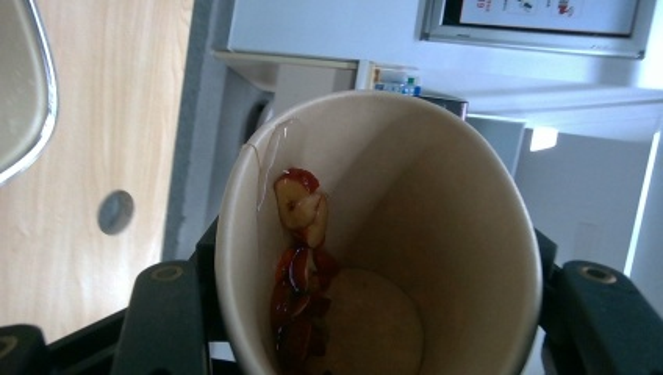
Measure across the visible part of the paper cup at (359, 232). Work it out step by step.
Real size ≈ 7.2 cm
Endpoints: (218, 232), (532, 232)
Size in pixels = 532 - 218 = 314 px
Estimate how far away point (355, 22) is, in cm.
141.2
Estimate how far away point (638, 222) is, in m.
1.852
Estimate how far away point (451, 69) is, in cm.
135.9
